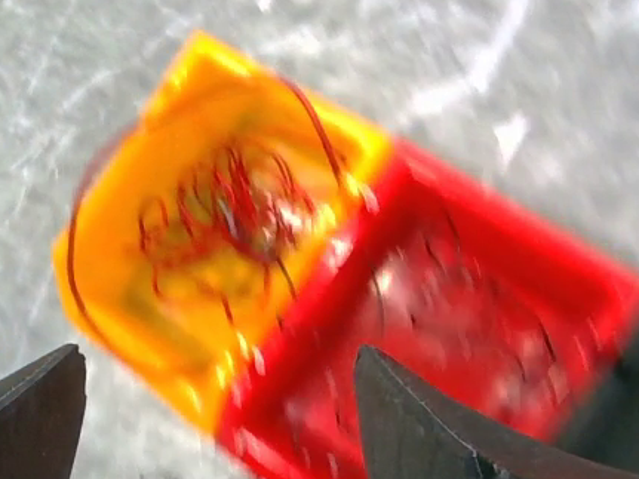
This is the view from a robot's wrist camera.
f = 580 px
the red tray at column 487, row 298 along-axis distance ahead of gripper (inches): 4.6
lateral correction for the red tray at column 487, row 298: right
